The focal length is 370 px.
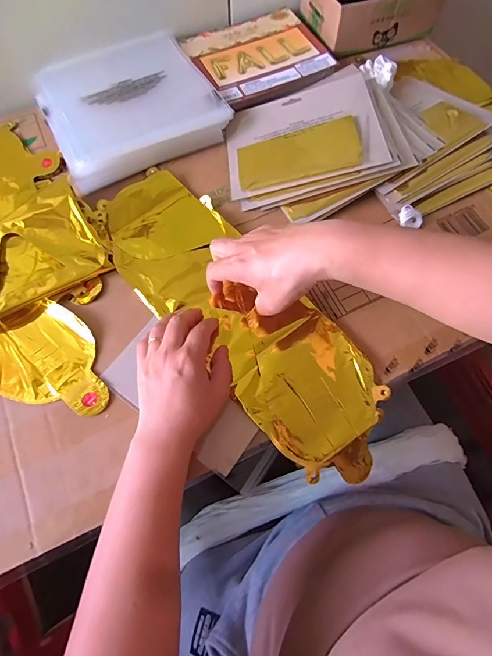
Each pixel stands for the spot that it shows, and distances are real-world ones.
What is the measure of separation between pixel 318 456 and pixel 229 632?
21.4cm

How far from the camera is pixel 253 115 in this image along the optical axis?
1.695ft

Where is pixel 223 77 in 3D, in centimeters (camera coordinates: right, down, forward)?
(-3.4, -37.4, 54.5)

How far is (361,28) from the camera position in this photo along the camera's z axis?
0.561 meters

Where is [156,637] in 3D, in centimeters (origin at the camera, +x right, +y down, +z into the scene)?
(-6.3, 21.8, 26.2)

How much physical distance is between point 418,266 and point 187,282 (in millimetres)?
248

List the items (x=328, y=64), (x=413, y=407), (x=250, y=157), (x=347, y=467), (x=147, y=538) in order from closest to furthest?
(x=147, y=538) → (x=347, y=467) → (x=250, y=157) → (x=328, y=64) → (x=413, y=407)

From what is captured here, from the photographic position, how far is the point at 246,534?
494 millimetres

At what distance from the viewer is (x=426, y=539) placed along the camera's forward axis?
360 millimetres

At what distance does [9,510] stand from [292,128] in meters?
0.535

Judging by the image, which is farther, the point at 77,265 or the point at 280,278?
the point at 77,265

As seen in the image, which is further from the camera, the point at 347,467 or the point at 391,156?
the point at 391,156

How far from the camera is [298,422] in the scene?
1.224 feet

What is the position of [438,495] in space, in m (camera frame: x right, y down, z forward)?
(0.256, 0.223, 0.495)

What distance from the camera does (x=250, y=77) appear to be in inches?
21.41

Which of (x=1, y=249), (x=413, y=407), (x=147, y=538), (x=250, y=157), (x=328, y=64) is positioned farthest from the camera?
(x=413, y=407)

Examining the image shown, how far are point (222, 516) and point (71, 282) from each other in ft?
1.210

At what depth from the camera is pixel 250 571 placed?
43.1 cm

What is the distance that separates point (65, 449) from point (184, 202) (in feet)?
1.037

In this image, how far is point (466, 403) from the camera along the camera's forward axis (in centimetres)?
74.9

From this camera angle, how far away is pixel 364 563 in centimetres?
35.8

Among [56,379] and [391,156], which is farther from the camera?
[391,156]

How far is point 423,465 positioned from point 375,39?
25.79 inches
